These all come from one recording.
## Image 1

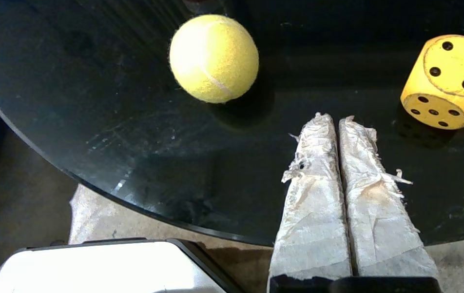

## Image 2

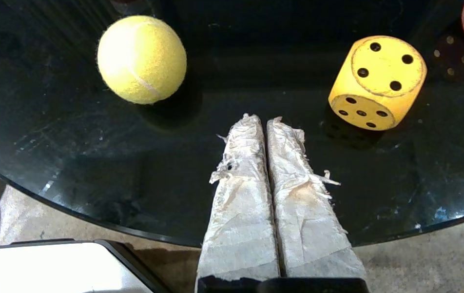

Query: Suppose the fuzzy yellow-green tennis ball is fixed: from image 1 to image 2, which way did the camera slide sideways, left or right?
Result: Right
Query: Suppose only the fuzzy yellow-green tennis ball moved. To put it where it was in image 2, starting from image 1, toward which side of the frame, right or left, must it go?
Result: Left
